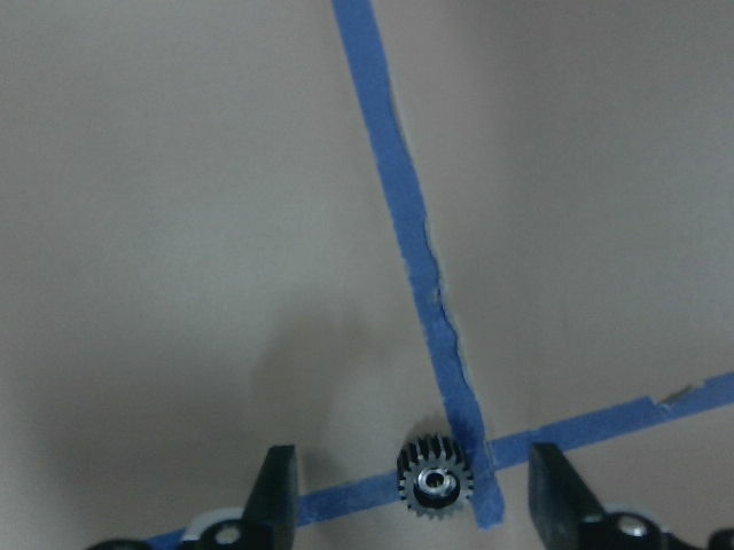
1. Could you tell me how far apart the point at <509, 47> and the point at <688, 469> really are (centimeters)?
13.8
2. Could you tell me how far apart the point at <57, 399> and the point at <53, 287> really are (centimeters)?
3.4
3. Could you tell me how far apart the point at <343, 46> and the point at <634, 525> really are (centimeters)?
13.1
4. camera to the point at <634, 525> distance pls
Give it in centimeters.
10.5
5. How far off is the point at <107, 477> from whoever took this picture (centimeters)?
16.2
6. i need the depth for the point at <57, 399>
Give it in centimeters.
15.7
